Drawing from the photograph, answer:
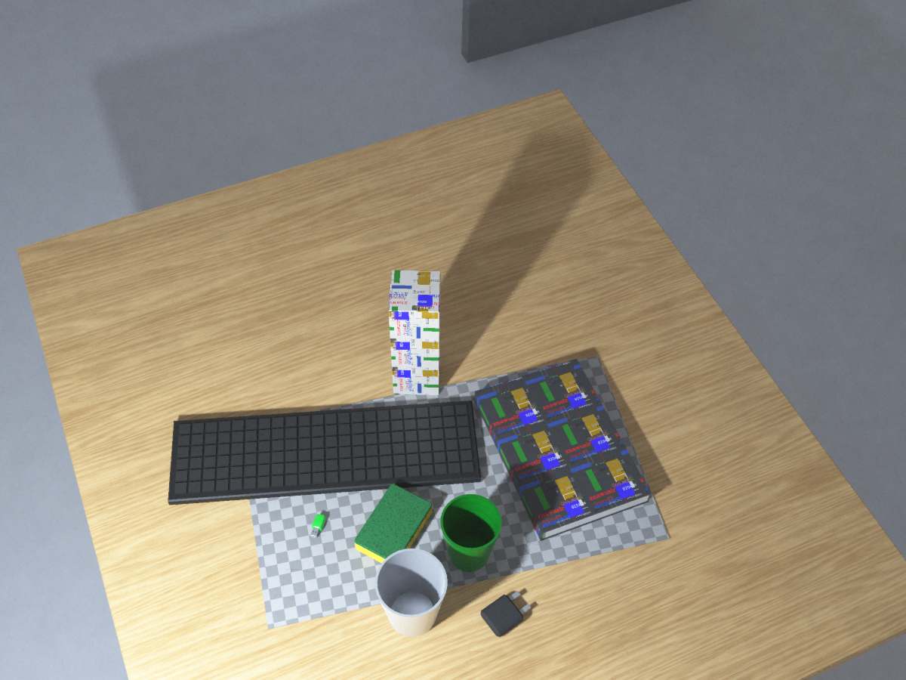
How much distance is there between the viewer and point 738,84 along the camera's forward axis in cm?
296.8

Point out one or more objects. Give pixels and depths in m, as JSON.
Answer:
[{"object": "charger", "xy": [503, 614], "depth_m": 1.347}, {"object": "keyboard", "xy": [322, 452], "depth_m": 1.479}]

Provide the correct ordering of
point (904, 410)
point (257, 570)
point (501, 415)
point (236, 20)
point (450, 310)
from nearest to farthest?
1. point (257, 570)
2. point (501, 415)
3. point (450, 310)
4. point (904, 410)
5. point (236, 20)

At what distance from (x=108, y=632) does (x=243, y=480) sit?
0.772 meters

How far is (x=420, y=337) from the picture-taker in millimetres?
1437

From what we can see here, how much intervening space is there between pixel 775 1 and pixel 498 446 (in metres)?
2.269

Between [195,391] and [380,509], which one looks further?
[195,391]

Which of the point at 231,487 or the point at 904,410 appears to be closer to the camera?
the point at 231,487

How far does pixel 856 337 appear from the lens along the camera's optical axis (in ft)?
8.062

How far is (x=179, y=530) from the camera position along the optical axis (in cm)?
142.6

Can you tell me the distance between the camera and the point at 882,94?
295.1 cm

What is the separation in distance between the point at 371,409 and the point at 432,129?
0.610 metres

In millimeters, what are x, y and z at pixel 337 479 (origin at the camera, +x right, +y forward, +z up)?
(-162, 1455, -194)

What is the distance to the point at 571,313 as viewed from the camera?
1652 mm

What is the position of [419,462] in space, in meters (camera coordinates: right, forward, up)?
(-0.048, 1.476, -0.173)

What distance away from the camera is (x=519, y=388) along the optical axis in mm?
1537

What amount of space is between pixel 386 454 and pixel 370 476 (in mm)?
41

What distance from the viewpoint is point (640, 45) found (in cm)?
305.9
